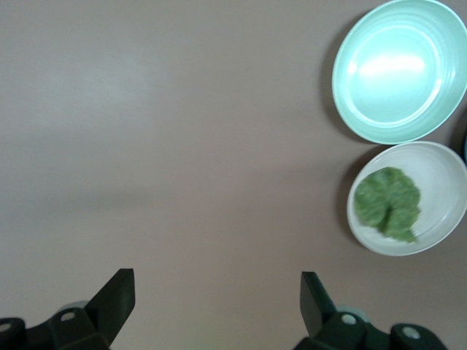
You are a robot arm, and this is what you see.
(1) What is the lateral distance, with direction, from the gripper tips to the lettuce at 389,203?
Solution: Right 265 millimetres.
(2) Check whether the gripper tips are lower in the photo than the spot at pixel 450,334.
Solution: No.
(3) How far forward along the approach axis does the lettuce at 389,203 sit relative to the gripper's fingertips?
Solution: 304 millimetres.
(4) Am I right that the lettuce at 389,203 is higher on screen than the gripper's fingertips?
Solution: Yes.
